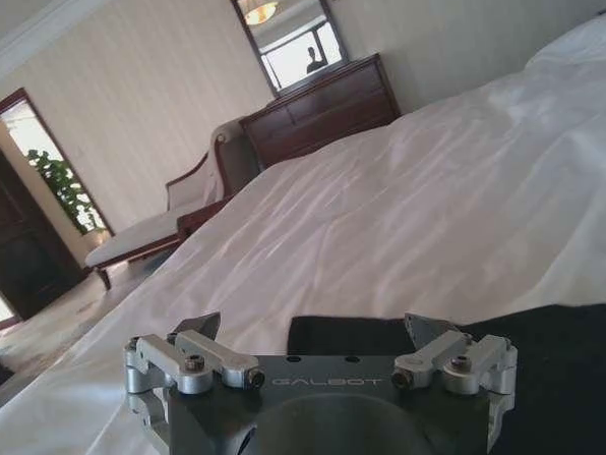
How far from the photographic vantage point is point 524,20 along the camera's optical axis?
293.7cm

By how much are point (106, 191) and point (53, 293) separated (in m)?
1.326

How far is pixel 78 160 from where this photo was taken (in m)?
4.081

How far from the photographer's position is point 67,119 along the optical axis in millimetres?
3923

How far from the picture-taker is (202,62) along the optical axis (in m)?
3.472

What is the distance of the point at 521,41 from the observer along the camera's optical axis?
299.3cm

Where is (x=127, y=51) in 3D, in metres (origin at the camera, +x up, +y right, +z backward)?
(1.593, -1.585, -3.555)

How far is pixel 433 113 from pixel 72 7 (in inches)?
143.50

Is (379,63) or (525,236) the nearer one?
(525,236)

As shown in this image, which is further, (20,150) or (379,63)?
(20,150)

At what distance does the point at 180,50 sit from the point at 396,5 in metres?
1.839

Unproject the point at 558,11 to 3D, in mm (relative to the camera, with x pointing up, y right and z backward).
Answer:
(1545, 1830, -2879)

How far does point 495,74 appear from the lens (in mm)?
3100

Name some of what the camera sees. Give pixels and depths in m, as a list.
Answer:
- black cloth (568, 374): 0.253 m

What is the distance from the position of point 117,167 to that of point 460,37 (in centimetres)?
335.2

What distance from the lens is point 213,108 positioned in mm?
3614

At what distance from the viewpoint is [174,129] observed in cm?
376.2

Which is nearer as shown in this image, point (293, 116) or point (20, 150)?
point (293, 116)
